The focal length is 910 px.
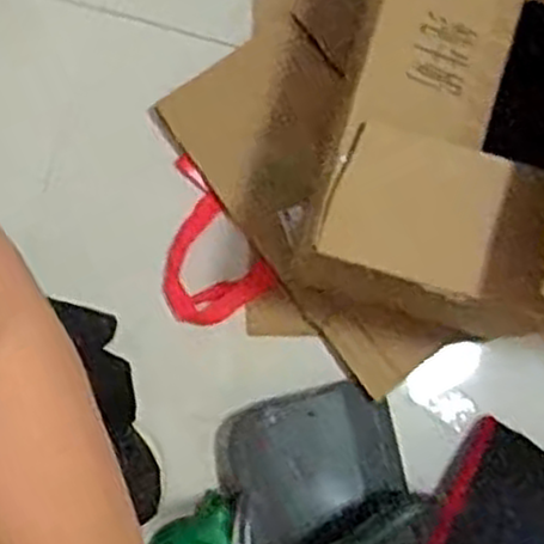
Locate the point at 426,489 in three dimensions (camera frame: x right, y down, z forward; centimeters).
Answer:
(19.7, 27.8, 118.9)

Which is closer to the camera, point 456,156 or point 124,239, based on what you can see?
point 456,156

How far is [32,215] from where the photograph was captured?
48.38 inches

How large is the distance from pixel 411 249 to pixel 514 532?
466mm

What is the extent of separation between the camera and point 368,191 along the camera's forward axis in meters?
0.939

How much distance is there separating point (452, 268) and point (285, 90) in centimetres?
44.5

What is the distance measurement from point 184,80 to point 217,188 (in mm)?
162

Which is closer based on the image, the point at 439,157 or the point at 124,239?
the point at 439,157

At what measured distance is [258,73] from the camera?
1262mm

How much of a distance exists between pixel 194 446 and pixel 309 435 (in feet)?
0.501

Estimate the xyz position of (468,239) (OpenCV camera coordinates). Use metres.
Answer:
(0.199, -0.033, 0.929)

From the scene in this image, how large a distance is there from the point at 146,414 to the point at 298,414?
0.202 metres

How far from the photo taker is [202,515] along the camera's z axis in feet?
3.916

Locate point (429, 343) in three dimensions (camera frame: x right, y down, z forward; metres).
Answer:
(0.211, 0.095, 1.228)

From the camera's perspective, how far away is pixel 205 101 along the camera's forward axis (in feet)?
4.131

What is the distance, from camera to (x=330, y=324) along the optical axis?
123.6 centimetres

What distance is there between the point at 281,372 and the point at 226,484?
16.3 centimetres

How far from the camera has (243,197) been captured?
1.241 m

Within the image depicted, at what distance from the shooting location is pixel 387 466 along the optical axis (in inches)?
47.44

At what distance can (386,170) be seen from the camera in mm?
941

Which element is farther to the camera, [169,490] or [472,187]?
[169,490]
